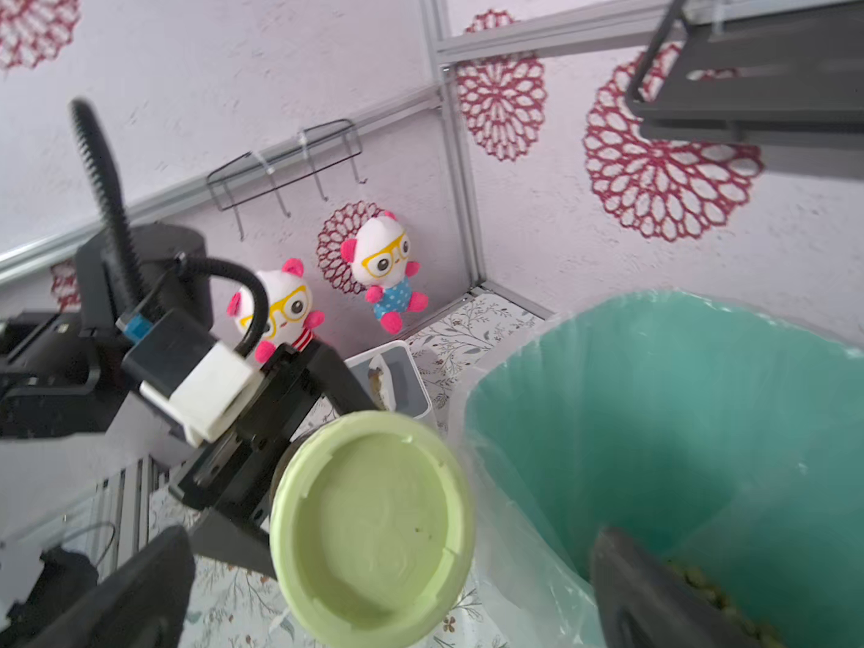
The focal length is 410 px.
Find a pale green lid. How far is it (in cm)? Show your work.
Location: (369, 537)
Opposite edges: (273, 564), (472, 502)
Size in pixels = sqrt((472 - 273)**2 + (564 - 502)**2) = 208 px
True size ~ 7.3 cm
Distance = focal length * true size / size in pixels = 410 * 7.3 / 208 = 14.4 cm
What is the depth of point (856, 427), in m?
0.233
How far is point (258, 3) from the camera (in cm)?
58.3
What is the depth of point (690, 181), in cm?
46.6
